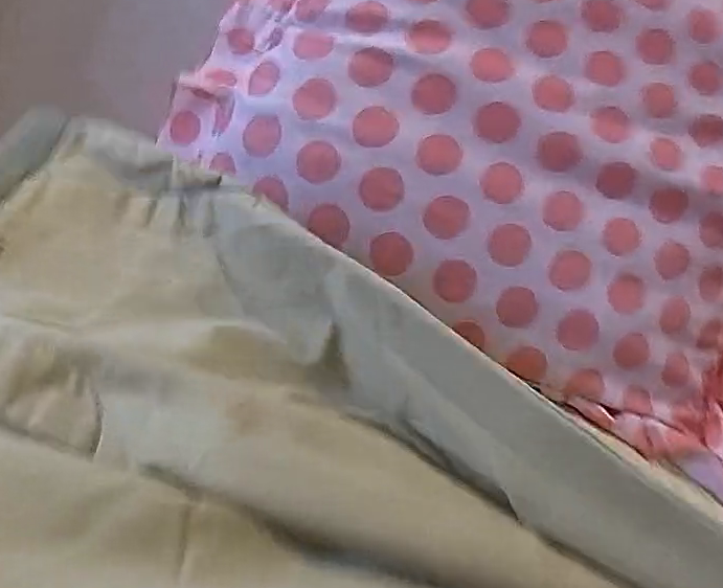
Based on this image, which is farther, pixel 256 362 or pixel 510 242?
pixel 510 242

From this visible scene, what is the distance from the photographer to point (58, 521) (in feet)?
0.598

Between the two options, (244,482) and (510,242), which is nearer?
(244,482)

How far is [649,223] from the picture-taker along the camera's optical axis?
1.293 ft

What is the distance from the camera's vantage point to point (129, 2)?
493mm

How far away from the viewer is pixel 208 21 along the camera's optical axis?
1.617 ft

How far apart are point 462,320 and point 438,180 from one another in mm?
89

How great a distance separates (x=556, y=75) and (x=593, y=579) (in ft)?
0.980

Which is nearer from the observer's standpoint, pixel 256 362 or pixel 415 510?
pixel 415 510

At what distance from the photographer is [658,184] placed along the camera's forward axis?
39.0cm

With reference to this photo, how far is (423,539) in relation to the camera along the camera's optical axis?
23.4 cm

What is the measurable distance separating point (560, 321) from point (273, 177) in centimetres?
20.4

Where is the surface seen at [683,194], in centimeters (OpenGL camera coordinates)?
(21.0, 7.4, -39.2)

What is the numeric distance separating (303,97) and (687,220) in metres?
0.263

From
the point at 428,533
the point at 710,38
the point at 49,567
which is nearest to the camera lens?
the point at 49,567

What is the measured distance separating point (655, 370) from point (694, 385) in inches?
1.63

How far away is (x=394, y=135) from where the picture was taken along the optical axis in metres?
0.391

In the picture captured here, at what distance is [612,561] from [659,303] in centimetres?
21.5

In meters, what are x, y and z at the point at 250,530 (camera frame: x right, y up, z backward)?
(-0.041, -0.082, -0.217)

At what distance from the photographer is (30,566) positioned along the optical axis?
165 millimetres

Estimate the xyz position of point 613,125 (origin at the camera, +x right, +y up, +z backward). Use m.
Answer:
(0.157, 0.114, -0.386)

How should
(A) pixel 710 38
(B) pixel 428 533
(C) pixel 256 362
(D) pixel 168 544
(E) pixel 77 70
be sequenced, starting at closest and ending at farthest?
(D) pixel 168 544 → (B) pixel 428 533 → (C) pixel 256 362 → (A) pixel 710 38 → (E) pixel 77 70

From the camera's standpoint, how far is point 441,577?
231 mm
